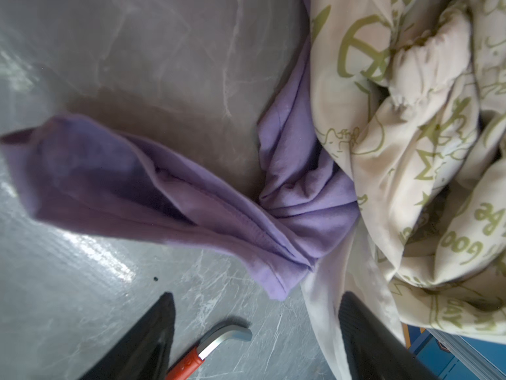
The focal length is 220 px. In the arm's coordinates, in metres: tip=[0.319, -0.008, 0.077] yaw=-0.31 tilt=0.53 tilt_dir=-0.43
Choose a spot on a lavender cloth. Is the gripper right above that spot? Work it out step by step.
Lavender cloth: pixel (191, 205)
Spot straight below the gripper: (206, 215)
Gap right in the image ≈ -0.013 m
Gap up in the image ≈ 0.031 m
Image right, in the arm's axes = (cos(yaw), sin(yaw)) = (cos(-0.31), sin(-0.31)) = (0.952, -0.305)
Image up, in the arm's axes = (-sin(yaw), cos(yaw)) = (0.305, 0.952)
Move = gap right × image right + gap up × image up = -0.013 × (0.952, -0.305) + 0.031 × (0.305, 0.952) = (-0.003, 0.033) m
New position = tip + move = (0.319, -0.008) + (-0.003, 0.033) = (0.316, 0.025) m
Distance to move = √((-0.003)² + 0.033²) = 0.033 m
Lined up (within 0.02 m)? 0.033 ≥ 0.02, so no
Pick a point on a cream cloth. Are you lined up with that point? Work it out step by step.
Cream cloth: pixel (429, 157)
Spot straight below the gripper: (206, 215)
Gap right in the image ≈ 0.100 m
Gap up in the image ≈ 0.044 m
Image right, in the arm's axes = (cos(yaw), sin(yaw)) = (cos(-0.31), sin(-0.31)) = (0.952, -0.305)
Image up, in the arm's axes = (-sin(yaw), cos(yaw)) = (0.305, 0.952)
Move = gap right × image right + gap up × image up = 0.100 × (0.952, -0.305) + 0.044 × (0.305, 0.952) = (0.109, 0.011) m
New position = tip + move = (0.319, -0.008) + (0.109, 0.011) = (0.428, 0.003) m
Distance to move = √(0.109² + 0.011²) = 0.110 m
Lined up (within 0.02 m)? 0.110 ≥ 0.02, so no
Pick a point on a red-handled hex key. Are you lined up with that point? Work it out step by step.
Red-handled hex key: pixel (207, 347)
Spot straight below the gripper: (206, 215)
Gap right in the image ≈ -0.016 m
Gap up in the image ≈ -0.124 m
Image right, in the arm's axes = (cos(yaw), sin(yaw)) = (cos(-0.31), sin(-0.31)) = (0.952, -0.305)
Image up, in the arm's axes = (-sin(yaw), cos(yaw)) = (0.305, 0.952)
Move = gap right × image right + gap up × image up = -0.016 × (0.952, -0.305) + (-0.124) × (0.305, 0.952) = (-0.053, -0.113) m
New position = tip + move = (0.319, -0.008) + (-0.053, -0.113) = (0.266, -0.121) m
Distance to move = √((-0.053)² + (-0.113)²) = 0.125 m
Lined up (within 0.02 m)? 0.125 ≥ 0.02, so no
